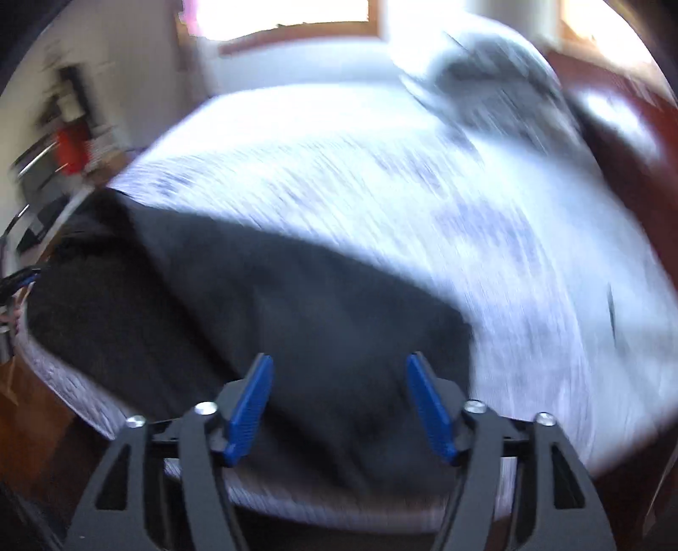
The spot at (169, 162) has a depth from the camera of 68.2 cm.
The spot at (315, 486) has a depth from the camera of 18.6 cm.
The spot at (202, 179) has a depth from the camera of 55.5 cm.
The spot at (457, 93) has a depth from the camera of 67.2 cm.
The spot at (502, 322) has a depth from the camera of 26.8 cm.
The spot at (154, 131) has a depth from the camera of 176.9 cm.
